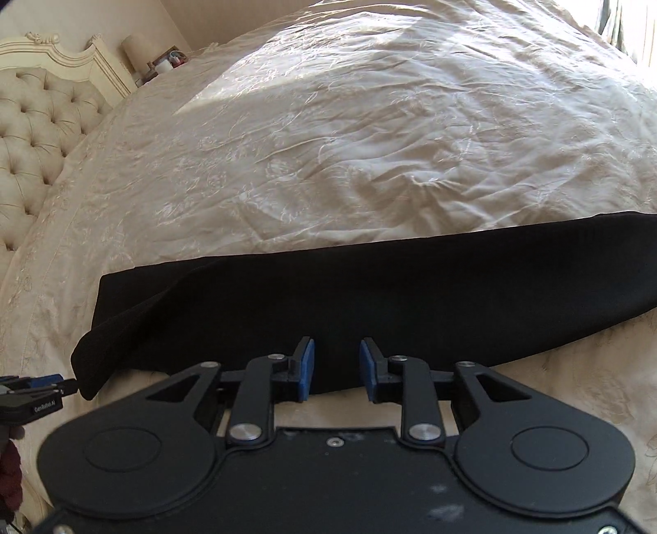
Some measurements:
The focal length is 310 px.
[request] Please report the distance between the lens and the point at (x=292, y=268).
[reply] 30.0cm
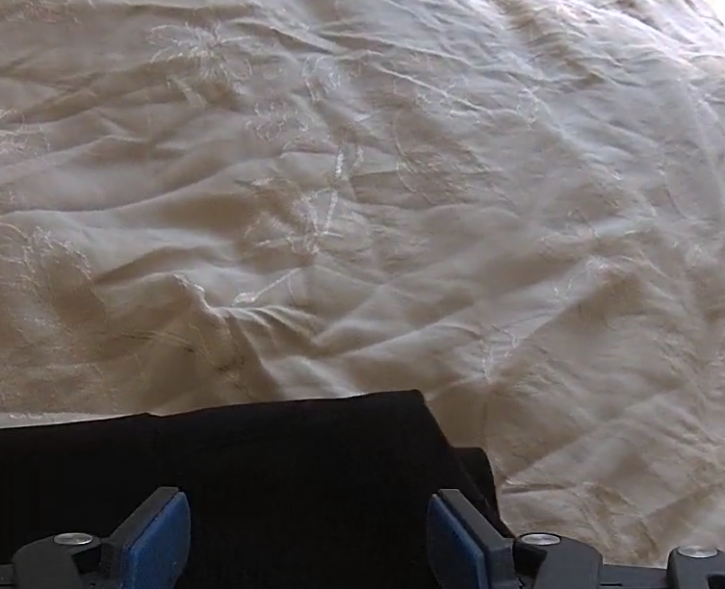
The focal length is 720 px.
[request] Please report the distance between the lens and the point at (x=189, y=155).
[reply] 37.7cm
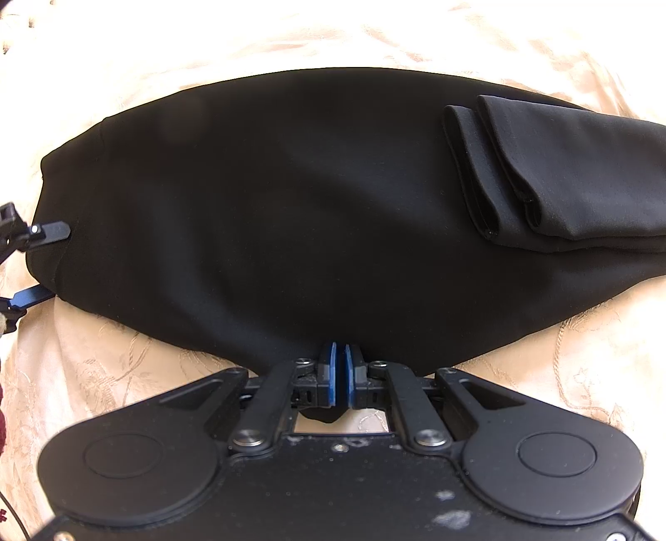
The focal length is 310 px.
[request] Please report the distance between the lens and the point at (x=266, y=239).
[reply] 13.6cm
